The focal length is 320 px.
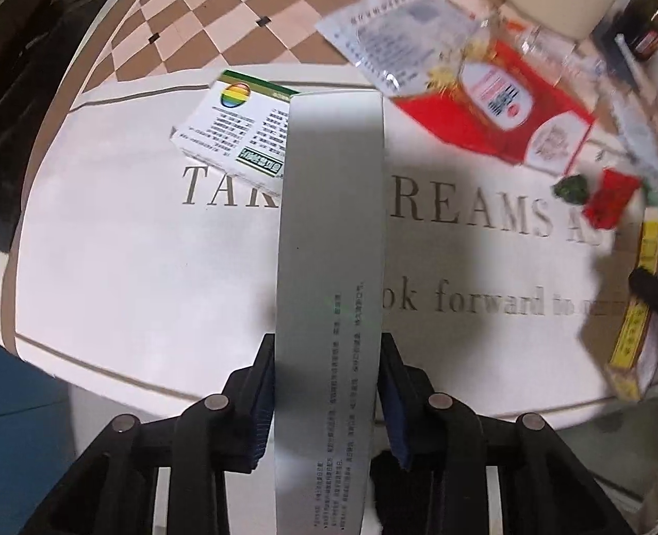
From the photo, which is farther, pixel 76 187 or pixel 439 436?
pixel 76 187

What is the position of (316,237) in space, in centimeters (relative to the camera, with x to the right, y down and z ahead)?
(-0.4, -1.0, 10.2)

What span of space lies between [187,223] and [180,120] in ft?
0.327

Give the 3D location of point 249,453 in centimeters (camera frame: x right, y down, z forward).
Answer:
(-1.9, 4.6, 6.6)

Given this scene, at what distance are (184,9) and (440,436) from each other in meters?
0.472

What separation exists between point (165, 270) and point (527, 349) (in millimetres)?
270

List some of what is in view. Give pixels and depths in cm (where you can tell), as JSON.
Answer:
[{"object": "counter", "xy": [128, 239], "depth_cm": 20.9}, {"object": "small green scrap", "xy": [571, 190], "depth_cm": 20.5}, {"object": "red packet", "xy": [499, 114], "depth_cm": 22.7}, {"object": "white carton", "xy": [241, 130]}, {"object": "long grey box", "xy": [332, 270], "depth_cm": 10.1}]

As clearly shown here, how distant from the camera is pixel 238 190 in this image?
0.215 m

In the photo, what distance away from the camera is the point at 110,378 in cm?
19.0

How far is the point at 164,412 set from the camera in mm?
188

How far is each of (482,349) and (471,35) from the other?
12.55 inches

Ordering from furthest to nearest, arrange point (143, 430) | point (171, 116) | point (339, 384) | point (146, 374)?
point (171, 116), point (146, 374), point (339, 384), point (143, 430)

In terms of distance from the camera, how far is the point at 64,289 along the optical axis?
0.662ft

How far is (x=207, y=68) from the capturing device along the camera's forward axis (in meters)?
0.241

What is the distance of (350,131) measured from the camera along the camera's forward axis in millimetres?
105

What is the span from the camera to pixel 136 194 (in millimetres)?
216

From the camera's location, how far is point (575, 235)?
0.207m

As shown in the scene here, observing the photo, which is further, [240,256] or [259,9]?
[259,9]
